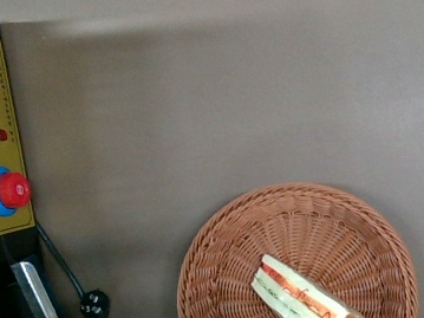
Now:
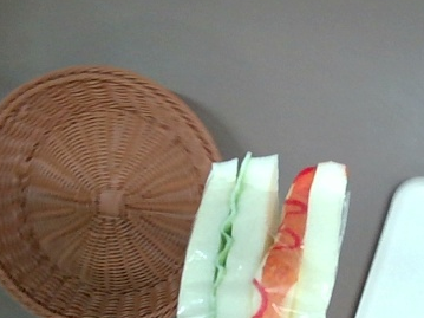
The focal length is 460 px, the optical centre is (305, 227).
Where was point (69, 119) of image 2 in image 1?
[242, 236]
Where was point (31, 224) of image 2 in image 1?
out of view
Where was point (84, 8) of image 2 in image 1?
[228, 136]
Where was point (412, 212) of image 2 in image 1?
out of view
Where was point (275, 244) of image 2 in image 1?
out of view
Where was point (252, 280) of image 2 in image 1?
out of view
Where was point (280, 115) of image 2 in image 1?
[423, 174]
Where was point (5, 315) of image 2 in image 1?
out of view
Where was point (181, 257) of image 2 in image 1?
out of view
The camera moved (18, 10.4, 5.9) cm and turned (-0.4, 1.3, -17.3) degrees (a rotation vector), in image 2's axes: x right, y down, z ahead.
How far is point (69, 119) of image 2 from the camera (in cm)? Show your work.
In image 1: (242, 236)
Lens distortion: small
Without the rotation = (242, 236) rotated by (0.4, -1.3, 17.3) degrees = (232, 212)
Shift in x = 232 - 69 = 163 px
Pixels from centre = 232 - 305 = -73 px
Depth = (focal length * move right - pixels from centre * move ahead) / shift = (460 * 18 - (-73) * 5.9) / 163 = (8280 - (-430.7)) / 163 = 8710.7 / 163 = 53.4 cm
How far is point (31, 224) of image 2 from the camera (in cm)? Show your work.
In image 1: out of view, so can't triangulate
Depth ≈ 54.6 cm
